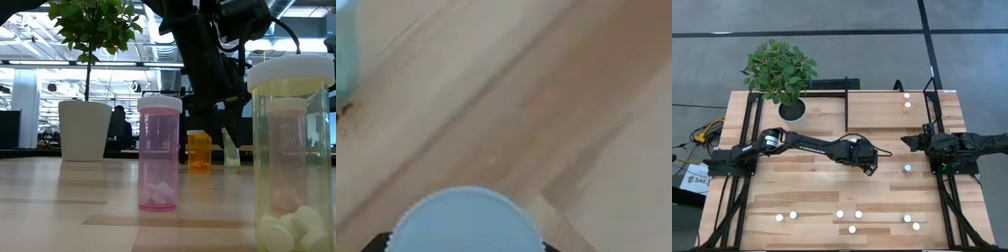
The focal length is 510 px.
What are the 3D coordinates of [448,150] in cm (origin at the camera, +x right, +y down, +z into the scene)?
(-1.7, 0.7, 14.9)

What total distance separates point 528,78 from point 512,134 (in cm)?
1.8

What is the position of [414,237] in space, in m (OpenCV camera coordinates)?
(-0.014, 0.018, 0.078)

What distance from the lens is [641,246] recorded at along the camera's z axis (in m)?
0.16

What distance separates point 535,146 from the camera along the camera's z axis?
0.16 metres

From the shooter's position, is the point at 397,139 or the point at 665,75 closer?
the point at 397,139

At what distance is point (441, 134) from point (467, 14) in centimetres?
3.9

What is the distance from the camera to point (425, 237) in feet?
0.26

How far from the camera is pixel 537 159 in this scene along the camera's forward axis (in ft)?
0.51

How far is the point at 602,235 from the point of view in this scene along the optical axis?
0.510ft

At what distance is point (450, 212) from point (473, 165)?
70 millimetres

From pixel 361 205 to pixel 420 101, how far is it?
36 millimetres

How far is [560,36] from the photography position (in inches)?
6.53

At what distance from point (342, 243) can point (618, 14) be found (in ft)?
0.36

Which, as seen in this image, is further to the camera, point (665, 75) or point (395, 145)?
point (665, 75)

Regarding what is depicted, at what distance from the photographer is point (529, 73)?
0.16 meters

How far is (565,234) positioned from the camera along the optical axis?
0.501 ft

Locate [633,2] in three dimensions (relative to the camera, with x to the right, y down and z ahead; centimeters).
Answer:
(4.0, -3.9, 17.5)

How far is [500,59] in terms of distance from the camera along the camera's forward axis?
159 mm
